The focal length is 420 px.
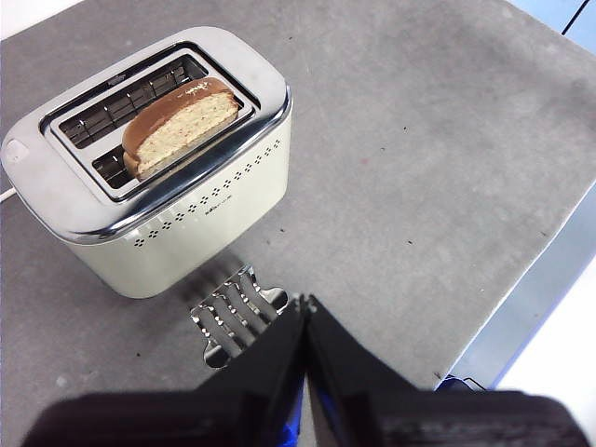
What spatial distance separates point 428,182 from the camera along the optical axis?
59.4 cm

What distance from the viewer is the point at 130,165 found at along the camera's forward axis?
0.352 metres

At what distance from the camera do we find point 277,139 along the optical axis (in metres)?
0.423

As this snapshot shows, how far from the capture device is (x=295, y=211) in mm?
560

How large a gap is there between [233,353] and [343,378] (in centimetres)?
41.7

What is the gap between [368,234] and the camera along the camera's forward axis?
0.552 metres

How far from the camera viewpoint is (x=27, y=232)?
524 mm

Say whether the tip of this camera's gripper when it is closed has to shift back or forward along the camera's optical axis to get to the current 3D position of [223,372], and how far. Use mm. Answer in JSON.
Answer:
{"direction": "back", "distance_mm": 48}

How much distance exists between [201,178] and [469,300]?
0.354 meters

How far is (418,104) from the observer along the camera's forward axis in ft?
2.161

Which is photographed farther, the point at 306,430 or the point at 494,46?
the point at 494,46

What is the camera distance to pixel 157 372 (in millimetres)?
460

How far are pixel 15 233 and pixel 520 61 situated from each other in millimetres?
794

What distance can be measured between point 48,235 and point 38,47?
32.9 cm

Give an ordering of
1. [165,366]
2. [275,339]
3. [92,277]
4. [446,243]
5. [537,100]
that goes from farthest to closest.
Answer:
[537,100] > [446,243] > [92,277] > [165,366] > [275,339]

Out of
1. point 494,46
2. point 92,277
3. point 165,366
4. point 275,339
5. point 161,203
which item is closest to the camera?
point 275,339

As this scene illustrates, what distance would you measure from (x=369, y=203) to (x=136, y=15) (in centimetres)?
49.4

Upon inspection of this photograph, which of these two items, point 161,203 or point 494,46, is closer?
point 161,203

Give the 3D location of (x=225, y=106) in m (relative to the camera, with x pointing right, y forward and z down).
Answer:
(-0.070, 0.375, -0.104)

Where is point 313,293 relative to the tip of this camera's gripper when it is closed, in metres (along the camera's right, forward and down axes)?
(0.010, 0.378, 0.058)

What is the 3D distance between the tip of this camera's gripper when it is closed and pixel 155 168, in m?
0.272

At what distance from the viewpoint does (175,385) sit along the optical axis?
1.493 feet

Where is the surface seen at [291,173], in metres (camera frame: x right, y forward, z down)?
(-0.018, 0.587, -0.070)

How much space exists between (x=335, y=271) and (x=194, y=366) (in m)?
0.196

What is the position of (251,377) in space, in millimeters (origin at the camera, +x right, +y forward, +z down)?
(-10, 83, 30)

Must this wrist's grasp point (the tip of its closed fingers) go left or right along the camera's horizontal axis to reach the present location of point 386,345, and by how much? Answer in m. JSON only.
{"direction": "right", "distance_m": 0.094}

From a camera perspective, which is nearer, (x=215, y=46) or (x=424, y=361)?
(x=215, y=46)
